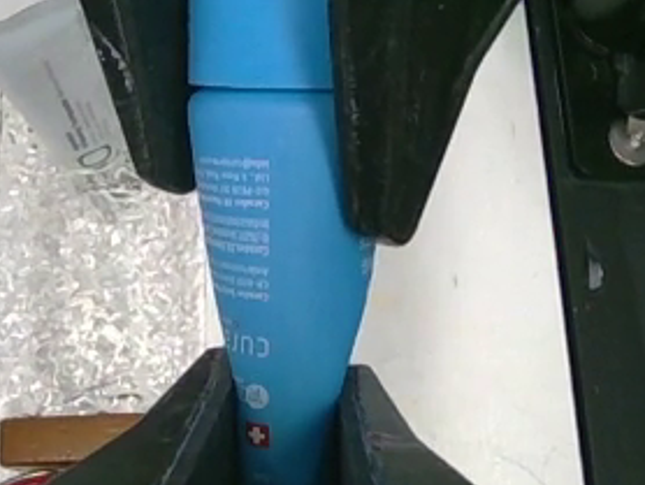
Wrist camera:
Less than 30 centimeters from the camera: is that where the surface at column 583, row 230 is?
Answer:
No
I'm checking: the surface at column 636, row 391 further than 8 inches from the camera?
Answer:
Yes
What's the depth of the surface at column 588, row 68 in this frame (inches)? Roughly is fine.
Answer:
20 inches
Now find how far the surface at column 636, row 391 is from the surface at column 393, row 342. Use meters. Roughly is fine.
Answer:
0.13 meters
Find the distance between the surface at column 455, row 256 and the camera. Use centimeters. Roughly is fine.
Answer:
48 centimeters
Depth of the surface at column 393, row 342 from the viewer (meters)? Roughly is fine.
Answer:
0.46 meters
